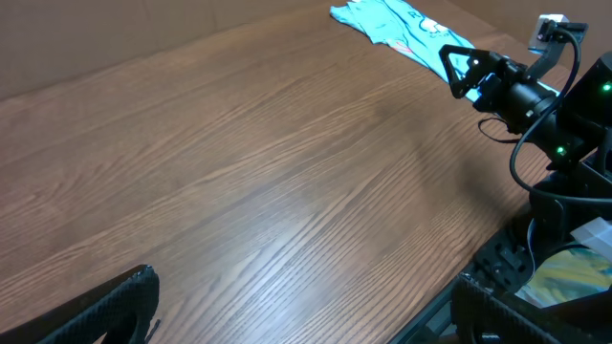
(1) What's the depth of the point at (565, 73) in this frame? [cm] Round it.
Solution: 78
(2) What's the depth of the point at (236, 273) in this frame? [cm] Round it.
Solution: 44
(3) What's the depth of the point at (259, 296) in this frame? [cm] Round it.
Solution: 43
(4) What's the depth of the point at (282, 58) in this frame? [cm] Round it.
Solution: 73
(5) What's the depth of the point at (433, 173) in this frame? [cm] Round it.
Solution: 57
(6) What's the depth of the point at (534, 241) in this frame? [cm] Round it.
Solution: 43
